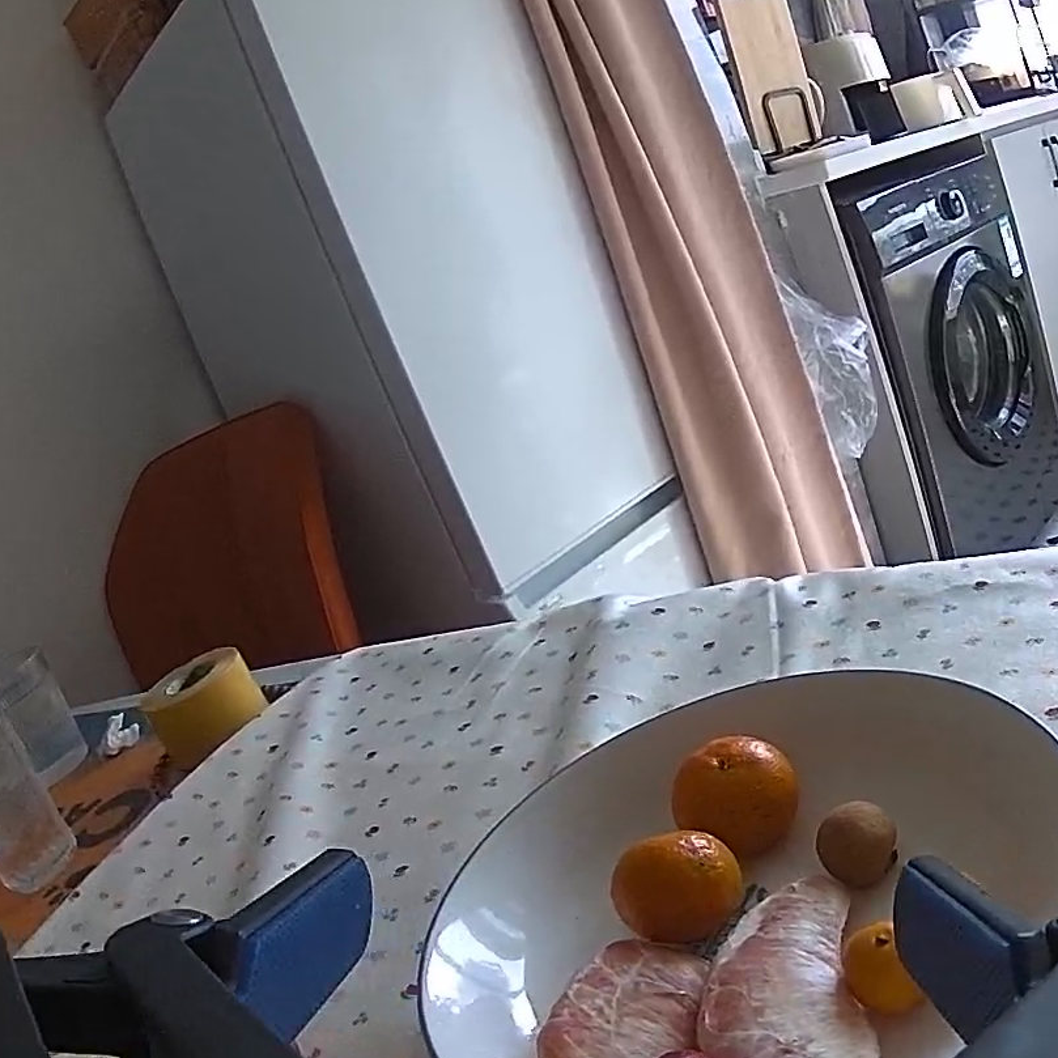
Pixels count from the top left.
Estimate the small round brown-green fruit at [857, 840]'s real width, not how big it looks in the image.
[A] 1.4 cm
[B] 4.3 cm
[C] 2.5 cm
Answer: [C]
